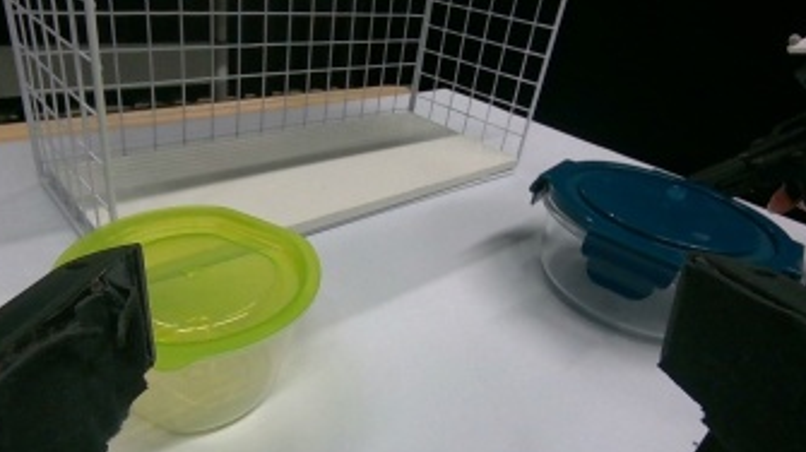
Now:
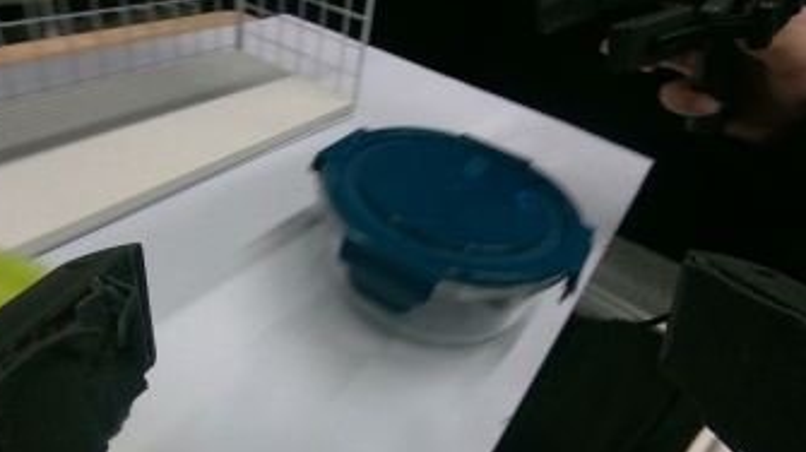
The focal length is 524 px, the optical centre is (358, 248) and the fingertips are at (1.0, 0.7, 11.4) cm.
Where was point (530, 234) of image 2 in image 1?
[744, 244]
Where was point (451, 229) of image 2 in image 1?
[673, 234]
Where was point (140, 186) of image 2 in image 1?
[347, 203]
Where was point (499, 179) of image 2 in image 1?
[701, 203]
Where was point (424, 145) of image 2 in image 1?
[626, 175]
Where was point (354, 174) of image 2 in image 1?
[575, 190]
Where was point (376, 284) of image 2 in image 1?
[612, 275]
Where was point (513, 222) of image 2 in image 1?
[726, 234]
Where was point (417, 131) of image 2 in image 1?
[616, 164]
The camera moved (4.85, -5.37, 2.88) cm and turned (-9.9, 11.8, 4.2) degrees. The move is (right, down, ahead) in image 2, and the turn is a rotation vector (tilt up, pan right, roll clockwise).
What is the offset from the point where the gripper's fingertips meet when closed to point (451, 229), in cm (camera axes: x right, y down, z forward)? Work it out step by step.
Match in image 1: (673, 234)
Lens distortion: small
Corrected for the turn = (673, 234) rotated by (9.9, -11.8, -4.2) degrees = (541, 130)
Parallax in y = 130 − 229 = -99 px
Pixels from centre = 130 − 248 = -118 px
Depth = (focal length × move down − pixels from centre × move ahead) ÷ parallax = (524 × (-5.37) − (-118) × 2.88) ÷ (-99) = (-2813.88 − (-339.84)) ÷ (-99) = -2474.04 ÷ (-99) = 25.0 cm
Right of the camera = (x − centre x) × depth ÷ focal length = (451 − 358) × 25.0 ÷ 524 = 4.4 cm
Down from the camera = (y − centre y) × depth ÷ focal length = (229 − 248) × 25.0 ÷ 524 = -0.9 cm
From the fingertips = (right, down, depth) − fingertips = (4.4, -0.9, 25.0) − (1.0, 0.7, 11.4) = (3.4, -1.6, 13.6) cm
Would closing now pinch that exact spot? no
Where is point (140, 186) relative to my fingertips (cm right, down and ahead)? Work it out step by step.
Match in image 1: (347, 203)
Lens distortion: small
Corrected for the turn = (347, 203) rotated by (9.9, -11.8, -4.2) degrees = (228, 112)
Parallax in x = 228 − 140 = 88 px
Pixels from centre = 228 − 358 = -130 px
Depth = (focal length × move right − pixels from centre × move ahead) ÷ parallax = (524 × 4.85 − (-130) × 2.88) ÷ 88 = (2541.4 − (-374.4)) ÷ 88 = 2915.8 ÷ 88 = 33.1 cm
Right of the camera = (x − centre x) × depth ÷ focal length = (140 − 358) × 33.1 ÷ 524 = -13.8 cm
Down from the camera = (y − centre y) × depth ÷ focal length = (186 − 248) × 33.1 ÷ 524 = -3.9 cm
From the fingertips = (right, down, depth) − fingertips = (-13.8, -3.9, 33.1) − (1.0, 0.7, 11.4) = (-14.8, -4.6, 21.7) cm
Would closing now pinch that exact spot? no
